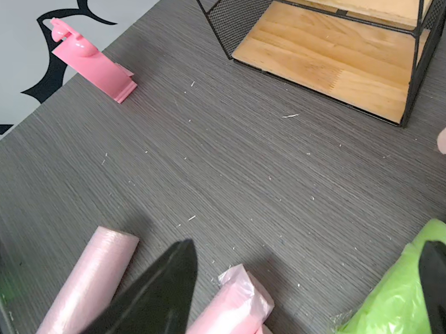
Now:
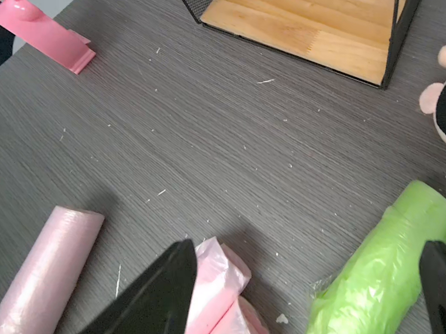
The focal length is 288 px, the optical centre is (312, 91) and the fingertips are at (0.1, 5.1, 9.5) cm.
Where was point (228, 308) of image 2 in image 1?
out of view
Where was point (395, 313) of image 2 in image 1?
out of view
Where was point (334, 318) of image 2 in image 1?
out of view
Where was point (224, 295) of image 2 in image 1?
[249, 322]
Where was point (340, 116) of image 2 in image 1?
[361, 152]
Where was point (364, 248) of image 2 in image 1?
[384, 284]
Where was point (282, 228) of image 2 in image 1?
[303, 259]
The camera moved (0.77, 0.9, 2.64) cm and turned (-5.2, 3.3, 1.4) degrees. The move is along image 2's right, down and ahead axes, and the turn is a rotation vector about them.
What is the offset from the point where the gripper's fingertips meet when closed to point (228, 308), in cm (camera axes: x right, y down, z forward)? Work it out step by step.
In image 1: out of view, so can't triangulate
Depth ≈ 24.4 cm
Right of the camera ≈ -7.1 cm
Down from the camera ≈ 17.2 cm
Offset = (right, down, depth) − fingertips = (-7.1, 17.2, 24.4) − (0.1, 5.1, 9.5) = (-7.2, 12.1, 14.9) cm
Is that point where the fingertips would close? no
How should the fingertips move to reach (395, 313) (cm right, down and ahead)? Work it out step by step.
In image 1: out of view, so can't triangulate
Depth ≈ 21.7 cm
Right of the camera ≈ 6.3 cm
Down from the camera ≈ 15.7 cm
Offset = (right, down, depth) − fingertips = (6.3, 15.7, 21.7) − (0.1, 5.1, 9.5) = (6.2, 10.6, 12.2) cm
Is that point where the fingertips would close? no
